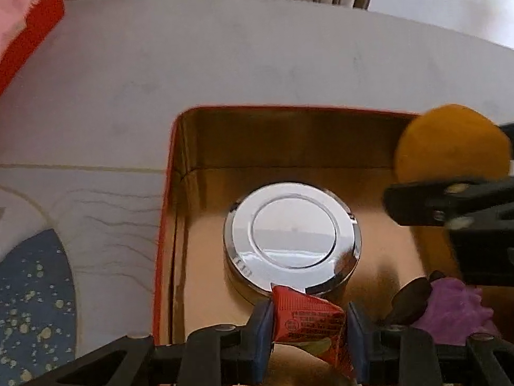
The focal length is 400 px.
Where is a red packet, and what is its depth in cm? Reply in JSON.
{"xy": [306, 320], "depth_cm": 14.2}
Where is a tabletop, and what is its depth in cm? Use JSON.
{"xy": [261, 59], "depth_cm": 36.2}
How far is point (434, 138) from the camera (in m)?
0.158
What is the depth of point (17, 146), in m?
0.254
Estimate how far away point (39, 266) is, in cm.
20.3
